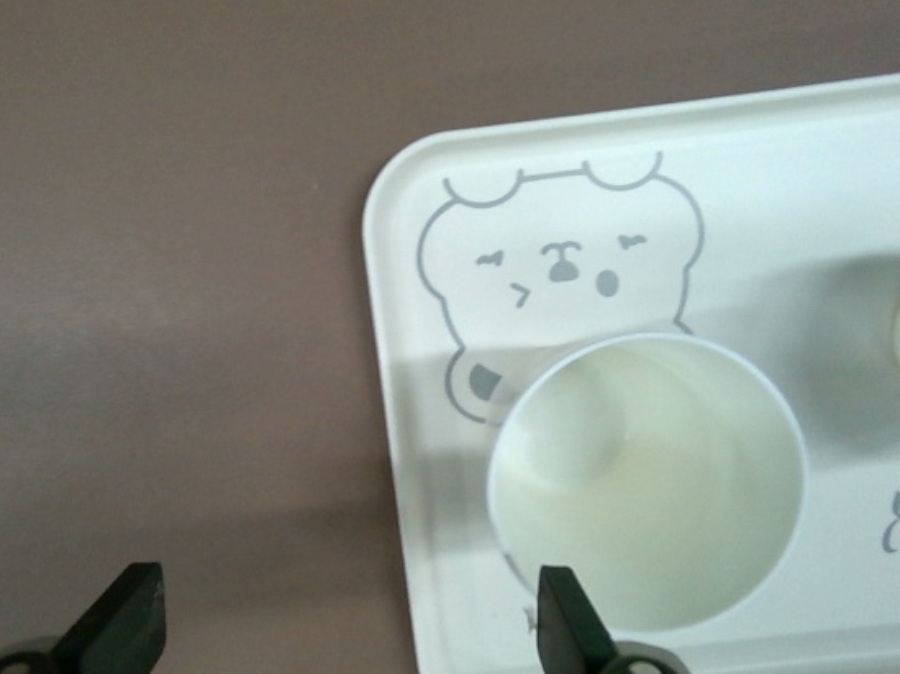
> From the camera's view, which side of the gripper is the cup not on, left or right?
Left.
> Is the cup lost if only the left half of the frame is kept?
Yes.
